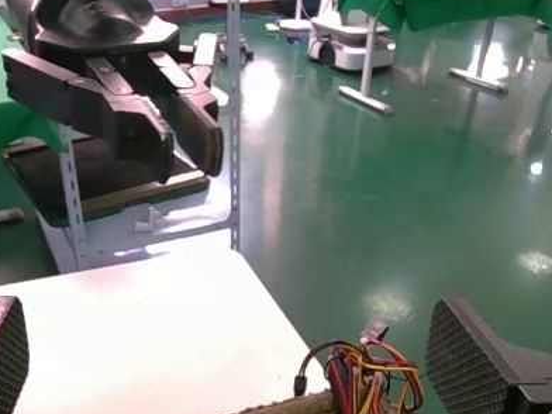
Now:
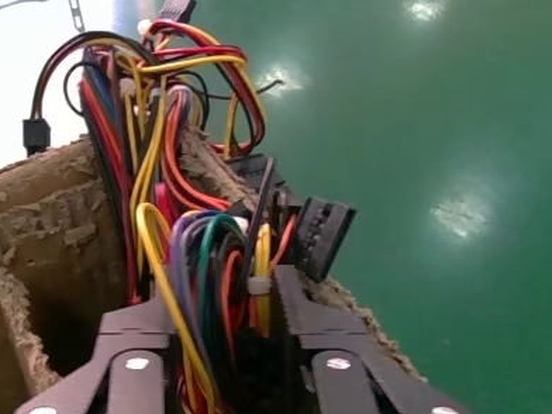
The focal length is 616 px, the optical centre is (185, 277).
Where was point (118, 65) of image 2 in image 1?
[351, 359]
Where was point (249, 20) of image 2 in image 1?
[377, 265]
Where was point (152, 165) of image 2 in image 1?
out of view
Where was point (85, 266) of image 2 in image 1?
out of view
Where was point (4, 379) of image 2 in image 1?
out of view
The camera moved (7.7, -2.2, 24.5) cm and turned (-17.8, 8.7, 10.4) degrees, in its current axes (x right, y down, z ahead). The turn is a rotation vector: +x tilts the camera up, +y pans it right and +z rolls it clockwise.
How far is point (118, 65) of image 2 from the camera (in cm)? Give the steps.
Same point in image 1: (351, 359)
Lens distortion: small
With the camera's turn undone = (351, 359) rotated by (17.8, -8.7, -10.4) degrees = (250, 144)
Disparity in x = 250 - 118 = 132 px
Pixels from centre = 250 - 185 = 65 px
Depth = (focal length * move right - pixels from centre * move ahead) / disparity = (616 * 7.7 - 65 * 24.5) / 132 = (4743.2 - 1592.5) / 132 = 3150.7 / 132 = 23.9 cm
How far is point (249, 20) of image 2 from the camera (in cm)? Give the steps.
Same point in image 1: (377, 265)
Lens distortion: small
With the camera's turn undone = (377, 265) rotated by (17.8, -8.7, -10.4) degrees = (264, 43)
Disparity in y = 43 - 20 = 23 px
Pixels from centre = 43 - 277 = -234 px
Depth = (focal length * move down - pixels from centre * move ahead) / disparity = (616 * (-2.2) - (-234) * 24.5) / 23 = (-1355.2 - (-5733)) / 23 = 4377.8 / 23 = 190.3 cm
